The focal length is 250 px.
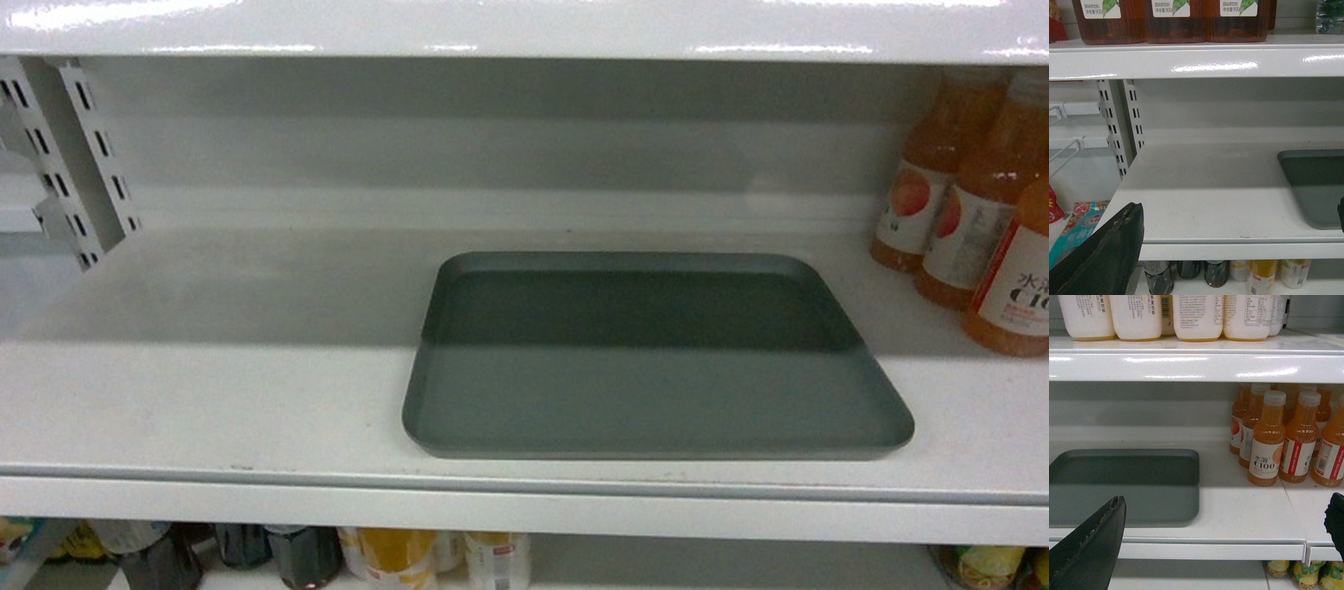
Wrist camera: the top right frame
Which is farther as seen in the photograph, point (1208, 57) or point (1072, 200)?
point (1072, 200)

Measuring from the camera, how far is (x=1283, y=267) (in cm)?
57.6

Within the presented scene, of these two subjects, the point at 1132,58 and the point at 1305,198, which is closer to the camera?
the point at 1132,58

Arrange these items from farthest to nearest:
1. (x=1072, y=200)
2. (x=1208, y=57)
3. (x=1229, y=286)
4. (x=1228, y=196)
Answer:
(x=1072, y=200) > (x=1229, y=286) > (x=1228, y=196) > (x=1208, y=57)

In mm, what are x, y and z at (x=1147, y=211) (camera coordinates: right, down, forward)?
(-92, 120, 474)

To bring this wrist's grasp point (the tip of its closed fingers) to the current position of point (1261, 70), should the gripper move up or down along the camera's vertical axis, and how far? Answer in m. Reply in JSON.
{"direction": "up", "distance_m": 0.105}

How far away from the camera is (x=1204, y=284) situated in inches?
24.62

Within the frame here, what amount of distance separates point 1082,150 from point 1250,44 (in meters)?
0.593

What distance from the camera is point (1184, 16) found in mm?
279

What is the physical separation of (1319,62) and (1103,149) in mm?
609

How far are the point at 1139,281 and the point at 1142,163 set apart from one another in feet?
1.016

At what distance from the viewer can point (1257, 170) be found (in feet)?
1.846

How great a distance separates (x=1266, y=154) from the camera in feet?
2.028

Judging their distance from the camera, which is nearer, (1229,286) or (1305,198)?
(1305,198)

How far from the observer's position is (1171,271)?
0.595 m

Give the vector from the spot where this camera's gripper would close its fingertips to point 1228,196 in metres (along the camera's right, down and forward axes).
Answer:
(0.047, 0.074, 0.392)

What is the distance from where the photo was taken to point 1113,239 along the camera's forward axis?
0.080 meters

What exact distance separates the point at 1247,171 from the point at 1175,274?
0.339 m

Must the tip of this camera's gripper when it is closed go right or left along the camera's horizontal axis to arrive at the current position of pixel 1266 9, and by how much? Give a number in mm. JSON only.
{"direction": "right", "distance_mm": 60}

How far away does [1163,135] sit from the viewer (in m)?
0.687

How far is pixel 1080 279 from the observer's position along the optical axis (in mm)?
66

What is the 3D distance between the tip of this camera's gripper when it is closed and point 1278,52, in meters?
0.202

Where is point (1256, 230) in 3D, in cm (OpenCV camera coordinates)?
(10.1, 14.0, 41.0)

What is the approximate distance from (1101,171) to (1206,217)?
16.68 inches

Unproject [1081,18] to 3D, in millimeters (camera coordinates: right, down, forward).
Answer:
(-131, -149, 301)

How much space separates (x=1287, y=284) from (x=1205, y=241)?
0.344m

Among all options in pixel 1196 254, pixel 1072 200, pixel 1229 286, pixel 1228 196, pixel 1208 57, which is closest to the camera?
pixel 1208 57
